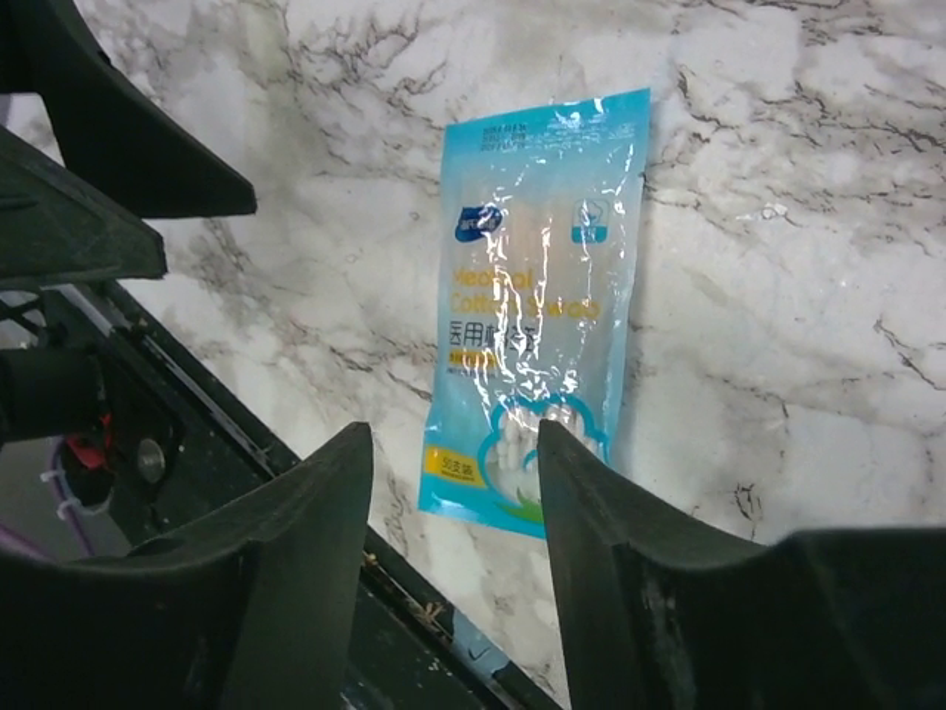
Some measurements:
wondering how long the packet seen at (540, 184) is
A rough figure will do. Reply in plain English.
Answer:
7 in.
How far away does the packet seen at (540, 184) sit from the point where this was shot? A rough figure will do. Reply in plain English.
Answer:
Roughly 9 in from the viewpoint.
